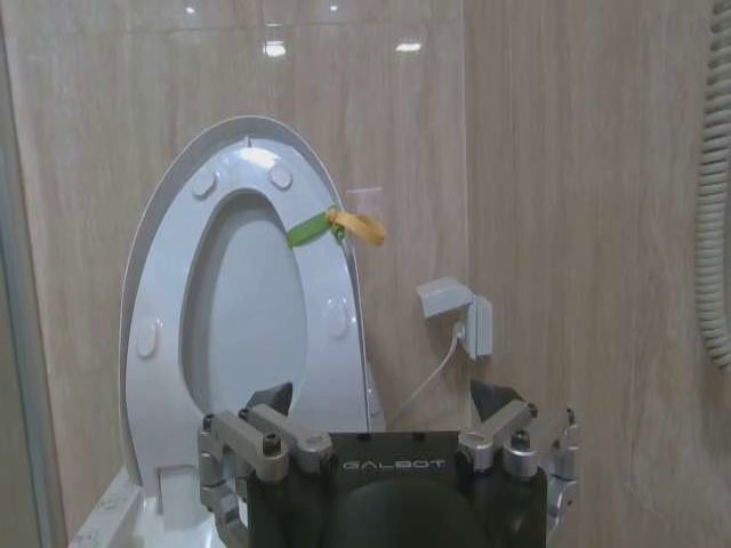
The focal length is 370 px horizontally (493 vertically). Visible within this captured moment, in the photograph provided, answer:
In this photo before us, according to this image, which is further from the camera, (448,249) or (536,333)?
(448,249)

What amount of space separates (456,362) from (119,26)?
99.5cm

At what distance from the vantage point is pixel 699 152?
330 millimetres

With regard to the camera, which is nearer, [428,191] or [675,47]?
[675,47]

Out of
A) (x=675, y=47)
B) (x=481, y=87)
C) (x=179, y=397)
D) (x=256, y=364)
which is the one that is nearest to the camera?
(x=675, y=47)

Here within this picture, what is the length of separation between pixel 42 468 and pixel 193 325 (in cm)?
64.5

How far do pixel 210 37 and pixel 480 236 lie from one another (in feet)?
2.344

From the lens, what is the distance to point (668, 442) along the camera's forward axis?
37.4cm

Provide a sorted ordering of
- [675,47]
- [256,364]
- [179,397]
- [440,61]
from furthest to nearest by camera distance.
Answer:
[440,61] → [256,364] → [179,397] → [675,47]

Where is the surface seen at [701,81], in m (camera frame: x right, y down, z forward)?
(0.296, -0.133, 0.326)

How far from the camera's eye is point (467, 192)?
92.7cm

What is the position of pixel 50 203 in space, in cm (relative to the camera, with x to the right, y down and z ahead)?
(-74.6, -13.7, 86.0)

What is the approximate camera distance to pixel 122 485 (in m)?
0.638

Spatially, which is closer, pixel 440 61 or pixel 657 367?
pixel 657 367

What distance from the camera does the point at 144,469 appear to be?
1.910ft

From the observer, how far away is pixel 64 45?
82.6 cm

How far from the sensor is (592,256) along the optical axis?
1.563 feet

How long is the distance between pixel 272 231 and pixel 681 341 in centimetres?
55.9

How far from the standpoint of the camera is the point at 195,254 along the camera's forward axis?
59.5 centimetres

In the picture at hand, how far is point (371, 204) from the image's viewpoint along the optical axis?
91.9cm

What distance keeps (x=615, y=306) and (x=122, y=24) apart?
1.044 metres

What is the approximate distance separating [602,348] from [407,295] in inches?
20.67

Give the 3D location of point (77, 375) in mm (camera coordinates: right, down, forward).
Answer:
(-706, 170, 887)
